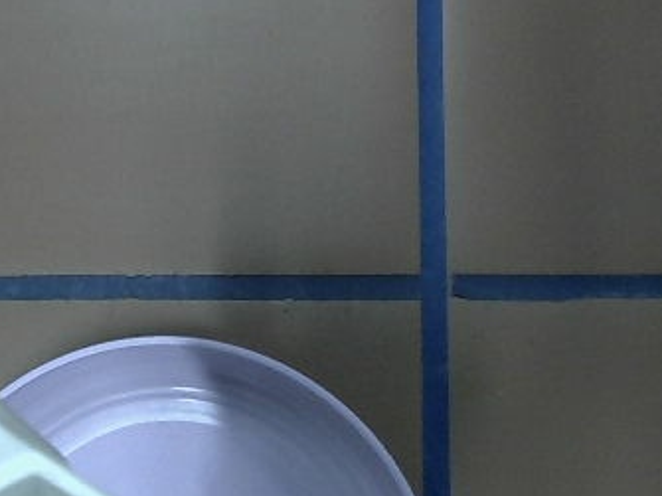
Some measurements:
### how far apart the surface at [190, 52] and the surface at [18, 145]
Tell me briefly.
Around 7.9 cm.

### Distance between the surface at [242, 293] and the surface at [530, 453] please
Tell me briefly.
Straight line: 12.4 cm.

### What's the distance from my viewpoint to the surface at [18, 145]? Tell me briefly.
That's 36.5 cm.

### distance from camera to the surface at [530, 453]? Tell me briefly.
That's 34.7 cm.

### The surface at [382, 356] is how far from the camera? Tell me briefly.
Roughly 35.3 cm.

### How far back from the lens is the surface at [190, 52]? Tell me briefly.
Looks like 37.3 cm.

